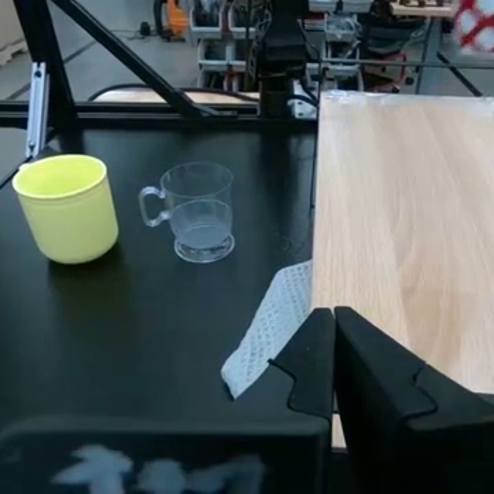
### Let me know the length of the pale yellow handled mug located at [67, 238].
~11.3 centimeters

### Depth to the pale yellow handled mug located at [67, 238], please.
~44.0 centimeters

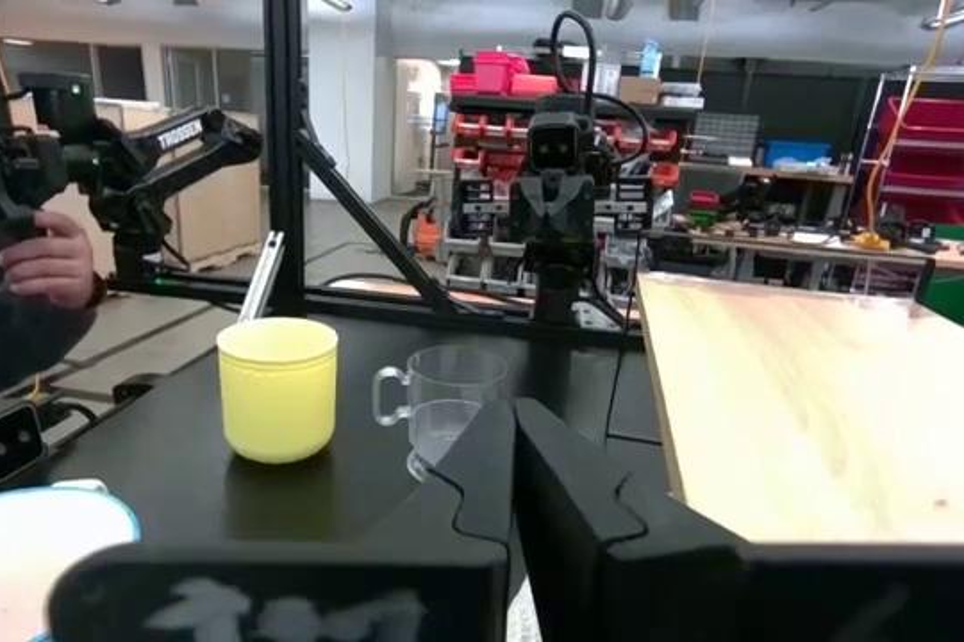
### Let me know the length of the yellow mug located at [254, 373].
~11.6 centimeters

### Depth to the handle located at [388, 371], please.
~41.8 centimeters

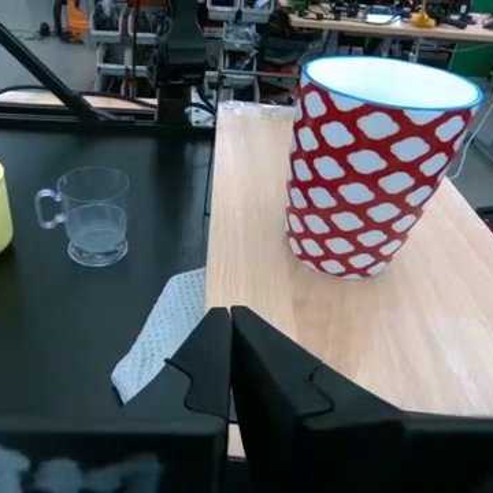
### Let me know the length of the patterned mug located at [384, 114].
~12.8 centimeters

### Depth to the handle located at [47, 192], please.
~45.1 centimeters

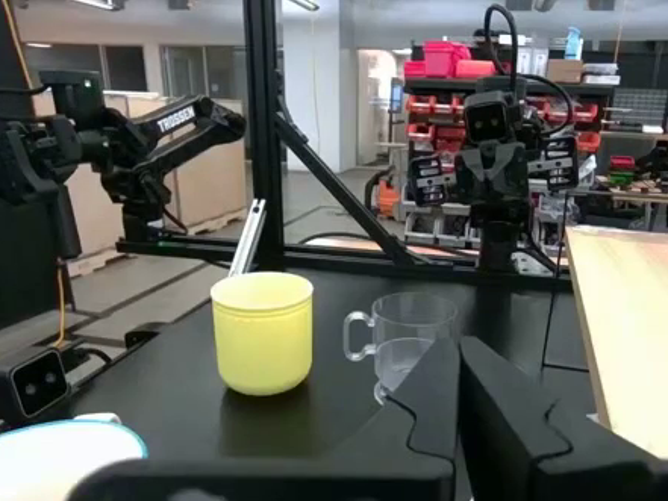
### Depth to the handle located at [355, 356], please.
~44.0 centimeters

